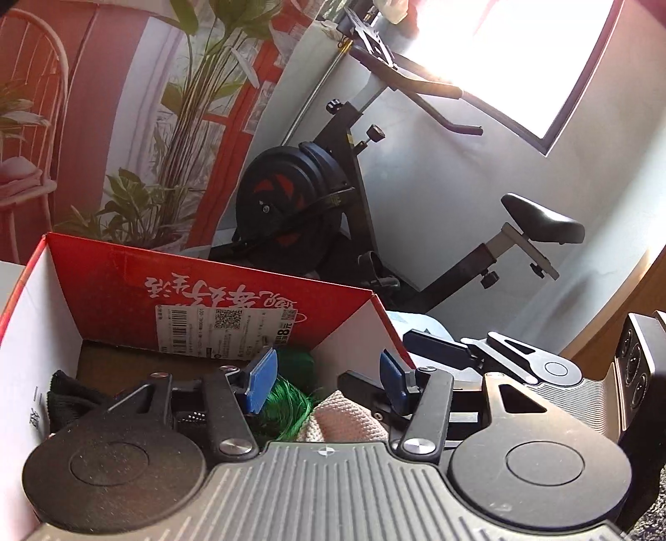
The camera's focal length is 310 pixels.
farthest of point [292, 348] and point [344, 419] - point [292, 348]
how much farther point [88, 204] is than point [163, 335] - 261 millimeters
point [346, 396] distance from viewpoint - 182 millimeters
deeper object, point [385, 124] vs point [378, 369] - point [385, 124]
spatial distance point [346, 396] to point [88, 204] - 673 millimeters
